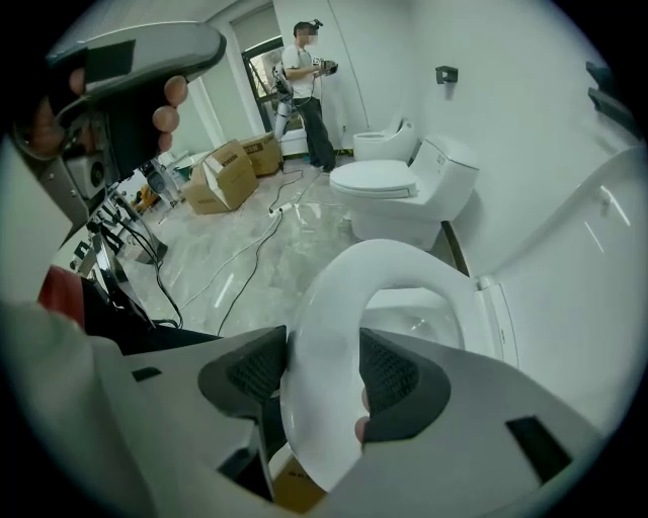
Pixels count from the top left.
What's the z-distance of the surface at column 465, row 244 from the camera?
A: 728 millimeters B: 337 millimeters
A
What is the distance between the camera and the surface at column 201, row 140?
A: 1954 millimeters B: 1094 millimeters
A
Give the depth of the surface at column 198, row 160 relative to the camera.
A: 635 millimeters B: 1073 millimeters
B
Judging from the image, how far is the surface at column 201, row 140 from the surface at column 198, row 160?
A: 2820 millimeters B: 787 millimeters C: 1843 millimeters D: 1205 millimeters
C
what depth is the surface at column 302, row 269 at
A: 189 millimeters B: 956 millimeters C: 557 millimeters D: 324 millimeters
B
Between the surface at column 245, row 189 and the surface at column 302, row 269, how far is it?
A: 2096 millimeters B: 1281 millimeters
B
